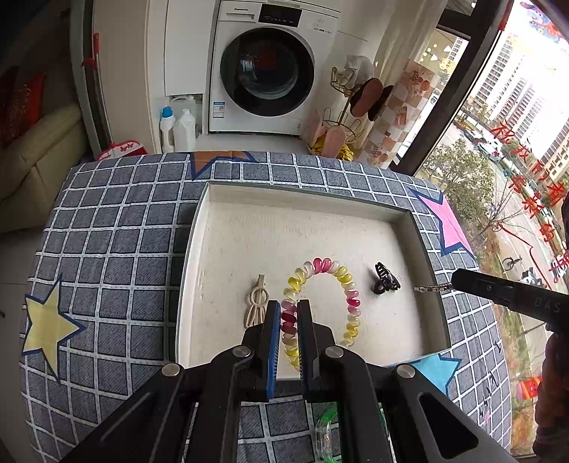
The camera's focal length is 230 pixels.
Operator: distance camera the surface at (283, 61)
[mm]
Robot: 877 millimetres
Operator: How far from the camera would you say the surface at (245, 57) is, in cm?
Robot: 88.3 centimetres
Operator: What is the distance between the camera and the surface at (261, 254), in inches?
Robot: 9.9 inches
